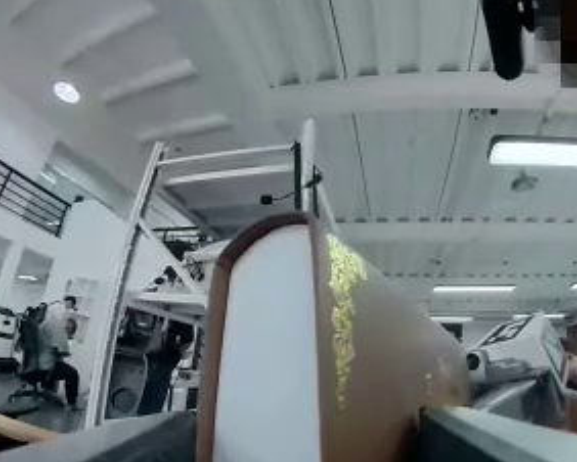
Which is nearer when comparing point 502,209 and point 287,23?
point 287,23

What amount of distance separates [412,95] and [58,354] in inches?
174.00

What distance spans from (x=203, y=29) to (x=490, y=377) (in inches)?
64.67

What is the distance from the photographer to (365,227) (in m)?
3.46

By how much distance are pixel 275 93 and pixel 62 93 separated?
5.57 m

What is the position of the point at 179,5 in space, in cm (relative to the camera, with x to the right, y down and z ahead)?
(-49.4, -101.7, 119.8)

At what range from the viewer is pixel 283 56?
170.1 cm

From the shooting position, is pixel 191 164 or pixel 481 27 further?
pixel 481 27

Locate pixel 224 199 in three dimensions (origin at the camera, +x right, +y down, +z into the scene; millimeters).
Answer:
(-247, -123, 1174)

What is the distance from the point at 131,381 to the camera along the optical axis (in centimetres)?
167.6

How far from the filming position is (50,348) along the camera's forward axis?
10.028 feet

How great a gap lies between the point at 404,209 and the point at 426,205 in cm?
23.4

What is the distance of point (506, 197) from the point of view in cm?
254.5

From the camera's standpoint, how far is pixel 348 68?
170.5cm

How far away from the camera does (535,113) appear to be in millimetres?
1520

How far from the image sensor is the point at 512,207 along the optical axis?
266.3cm

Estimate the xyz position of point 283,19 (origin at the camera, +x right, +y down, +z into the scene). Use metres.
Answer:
(-0.036, -1.123, 1.480)

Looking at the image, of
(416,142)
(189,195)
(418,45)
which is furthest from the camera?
(416,142)

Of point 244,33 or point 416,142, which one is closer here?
point 244,33

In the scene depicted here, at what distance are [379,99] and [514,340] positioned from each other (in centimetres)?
168.7

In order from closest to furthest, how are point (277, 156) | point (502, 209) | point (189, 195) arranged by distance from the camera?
point (277, 156) < point (189, 195) < point (502, 209)

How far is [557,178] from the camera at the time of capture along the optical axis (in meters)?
2.13

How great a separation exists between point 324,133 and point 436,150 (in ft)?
2.85
